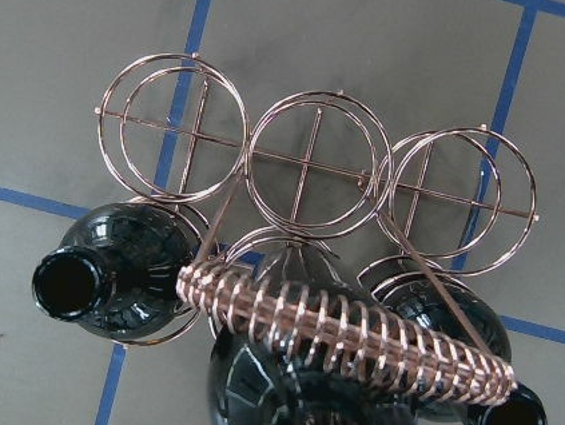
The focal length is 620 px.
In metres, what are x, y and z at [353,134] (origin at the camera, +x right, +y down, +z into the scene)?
(0.054, -0.060, 0.472)

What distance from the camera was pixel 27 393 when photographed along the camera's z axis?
49.2cm

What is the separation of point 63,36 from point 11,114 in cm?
7.1

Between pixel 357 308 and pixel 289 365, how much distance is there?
0.086 ft

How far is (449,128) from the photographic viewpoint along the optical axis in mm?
471

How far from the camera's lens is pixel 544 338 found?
1.605 feet

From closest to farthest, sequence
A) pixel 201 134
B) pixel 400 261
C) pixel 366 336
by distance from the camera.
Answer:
pixel 366 336 < pixel 400 261 < pixel 201 134

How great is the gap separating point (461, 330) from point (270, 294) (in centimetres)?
19.1

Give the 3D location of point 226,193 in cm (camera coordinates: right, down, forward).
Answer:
(-4.3, -1.5, 47.2)

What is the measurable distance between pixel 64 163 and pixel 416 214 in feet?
0.897

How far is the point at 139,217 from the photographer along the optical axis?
33.4cm

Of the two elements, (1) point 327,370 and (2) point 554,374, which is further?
(2) point 554,374

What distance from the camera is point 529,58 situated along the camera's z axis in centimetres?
46.6

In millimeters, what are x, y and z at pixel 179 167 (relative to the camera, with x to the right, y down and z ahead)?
(-79, -34, 474)

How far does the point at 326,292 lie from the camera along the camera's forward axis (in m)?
0.191

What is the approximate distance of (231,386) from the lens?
0.193 m

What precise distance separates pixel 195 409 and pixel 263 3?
32.1 cm

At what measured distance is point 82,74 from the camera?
0.466 metres

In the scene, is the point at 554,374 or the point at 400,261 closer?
the point at 400,261

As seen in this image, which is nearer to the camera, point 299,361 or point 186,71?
point 299,361

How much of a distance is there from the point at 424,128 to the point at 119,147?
23.3 cm

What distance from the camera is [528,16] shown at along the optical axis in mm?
463

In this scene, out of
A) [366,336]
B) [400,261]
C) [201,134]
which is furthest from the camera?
[201,134]
